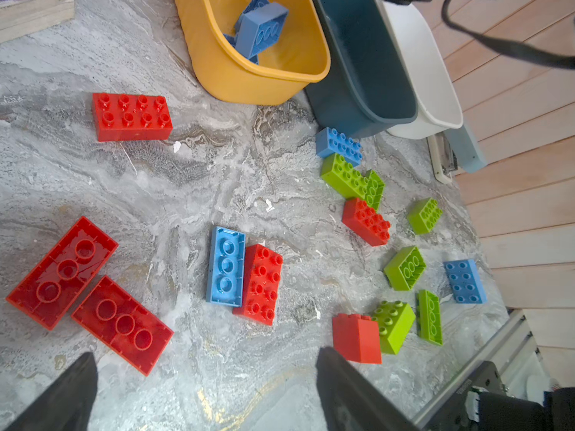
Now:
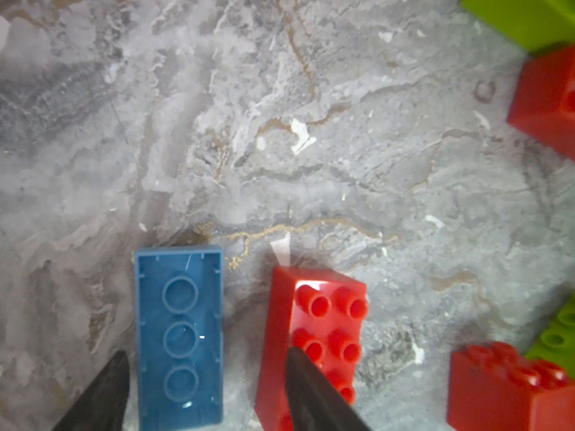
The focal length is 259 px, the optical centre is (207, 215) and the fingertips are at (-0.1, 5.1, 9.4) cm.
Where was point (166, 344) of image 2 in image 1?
[223, 265]
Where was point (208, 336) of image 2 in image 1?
[237, 267]
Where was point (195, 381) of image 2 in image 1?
[231, 286]
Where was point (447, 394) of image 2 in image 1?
[332, 338]
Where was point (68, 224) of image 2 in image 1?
[187, 213]
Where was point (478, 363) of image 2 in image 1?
[341, 317]
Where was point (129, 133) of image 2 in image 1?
[212, 188]
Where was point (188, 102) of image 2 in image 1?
[232, 183]
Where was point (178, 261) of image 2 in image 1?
[229, 234]
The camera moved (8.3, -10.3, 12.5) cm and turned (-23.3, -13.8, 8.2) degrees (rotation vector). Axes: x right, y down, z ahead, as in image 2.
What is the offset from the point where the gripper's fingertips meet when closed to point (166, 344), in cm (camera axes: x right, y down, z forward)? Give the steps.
In image 1: (223, 265)
Lens distortion: small
Without the rotation = (223, 265) rotated by (23.3, 13.8, -8.2) degrees = (288, 150)
Shift in y = 150 - 344 = -194 px
Pixels from centre = 150 - 215 = -65 px
Depth = (focal length * move down - pixels from centre * move ahead) / shift = (259 * (-10.3) - (-65) * 12.5) / (-194) = (-2667.7 - (-812.5)) / (-194) = -1855.2 / (-194) = 9.6 cm
Right of the camera ≈ -1.5 cm
Down from the camera ≈ 4.5 cm
Offset = (right, down, depth) - fingertips = (-1.5, 4.5, 9.6) - (-0.1, 5.1, 9.4) = (-1.4, -0.6, 0.2) cm
If I closed now, would that point be between the fingertips? yes
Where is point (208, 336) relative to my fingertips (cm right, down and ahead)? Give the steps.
In image 1: (237, 267)
Lens distortion: small
Without the rotation = (237, 267) rotated by (23.3, 13.8, -8.2) degrees = (304, 150)
Shift in y = 150 - 336 = -186 px
Pixels from centre = 150 - 215 = -65 px
Depth = (focal length * move down - pixels from centre * move ahead) / shift = (259 * (-10.3) - (-65) * 12.5) / (-186) = (-2667.7 - (-812.5)) / (-186) = -1855.2 / (-186) = 10.0 cm
Right of the camera ≈ 0.0 cm
Down from the camera ≈ 4.3 cm
Offset = (right, down, depth) - fingertips = (0.0, 4.3, 10.0) - (-0.1, 5.1, 9.4) = (0.1, -0.8, 0.6) cm
If I closed now, would that point be between the fingertips? maybe
